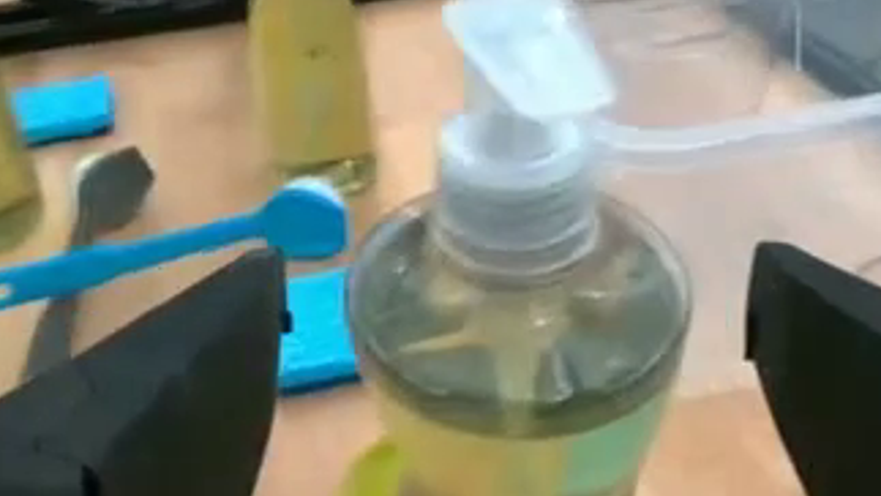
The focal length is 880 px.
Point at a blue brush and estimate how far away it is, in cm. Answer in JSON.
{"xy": [301, 219], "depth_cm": 46.2}
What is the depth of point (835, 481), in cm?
8.6
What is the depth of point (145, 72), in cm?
67.1
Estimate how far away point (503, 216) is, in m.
0.14
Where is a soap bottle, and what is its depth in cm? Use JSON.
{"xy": [519, 303], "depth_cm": 14.6}
